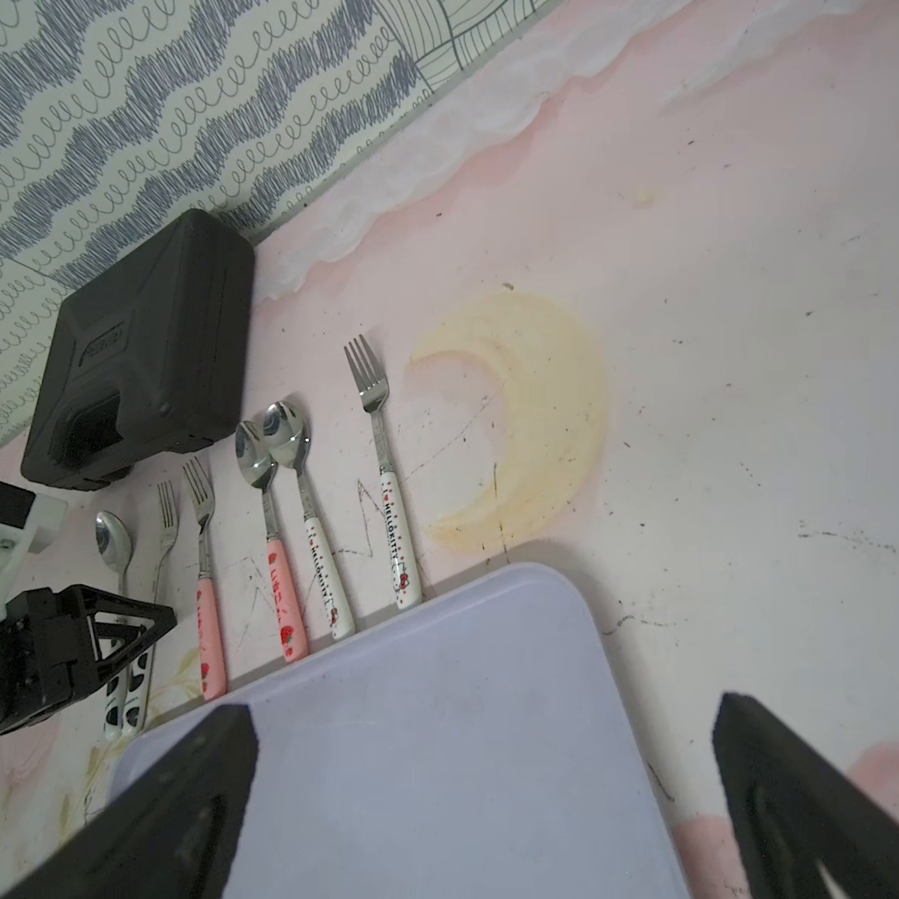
**Question:** How far are the pincers' tips from the black case at [143, 379]?
**Answer:** About 16.0 in straight-line.

